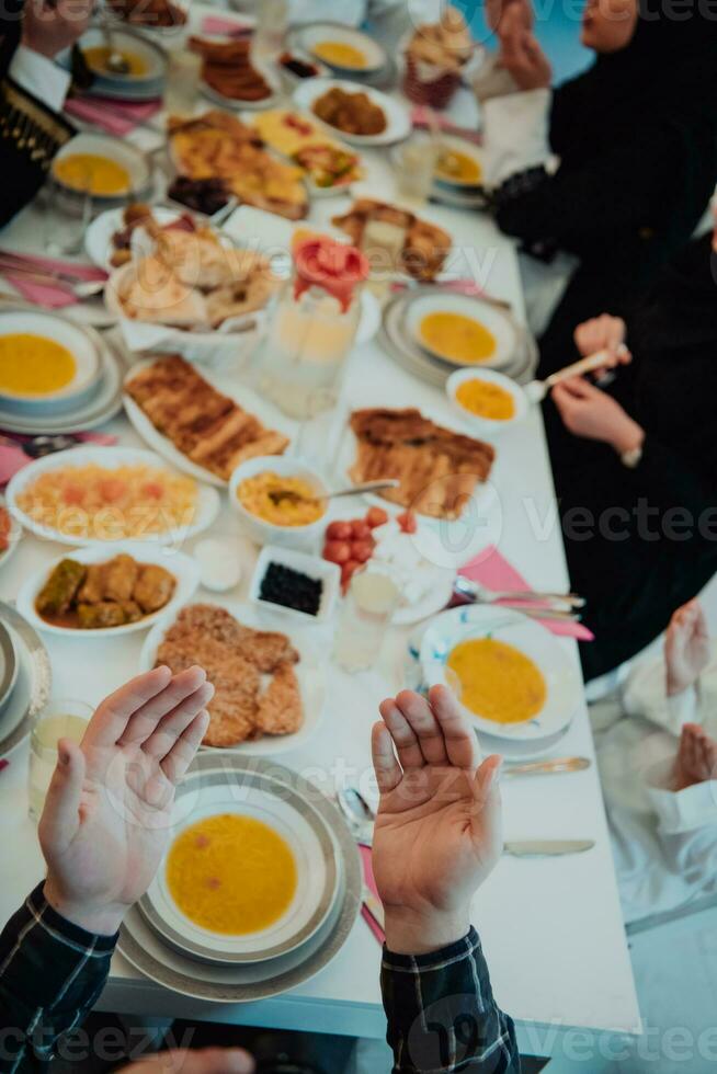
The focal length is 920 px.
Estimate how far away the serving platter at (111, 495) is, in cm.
164.8
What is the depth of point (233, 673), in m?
1.463
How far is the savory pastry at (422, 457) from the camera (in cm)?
196.0
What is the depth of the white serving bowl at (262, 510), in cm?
168.6
